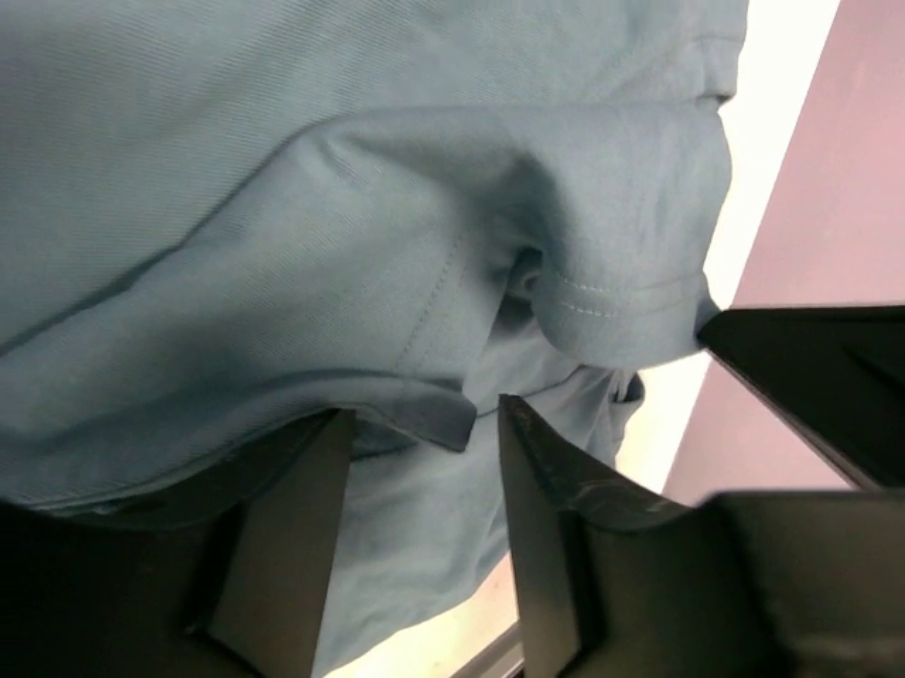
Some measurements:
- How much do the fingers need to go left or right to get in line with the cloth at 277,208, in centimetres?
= 2.6 to the left
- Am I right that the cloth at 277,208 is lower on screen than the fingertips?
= no
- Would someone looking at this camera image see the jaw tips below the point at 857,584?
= no
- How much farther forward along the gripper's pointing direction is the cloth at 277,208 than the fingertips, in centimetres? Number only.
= 0.6
